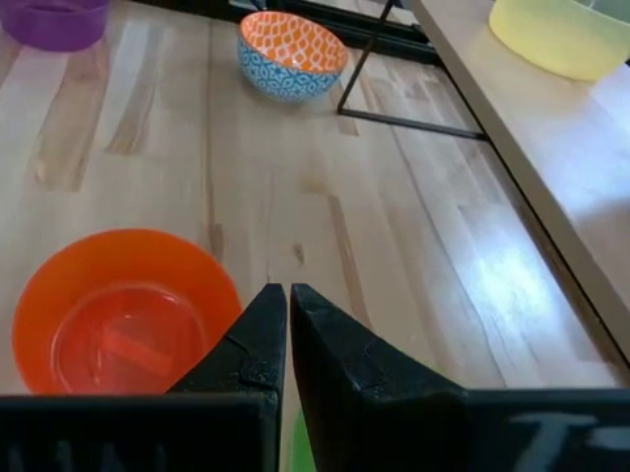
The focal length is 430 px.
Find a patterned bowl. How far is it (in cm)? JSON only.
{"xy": [276, 37], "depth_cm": 48.6}
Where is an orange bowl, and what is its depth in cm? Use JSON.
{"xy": [127, 310], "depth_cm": 27.1}
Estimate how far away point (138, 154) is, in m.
0.365
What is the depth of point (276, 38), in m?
0.487
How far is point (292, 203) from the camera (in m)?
0.369
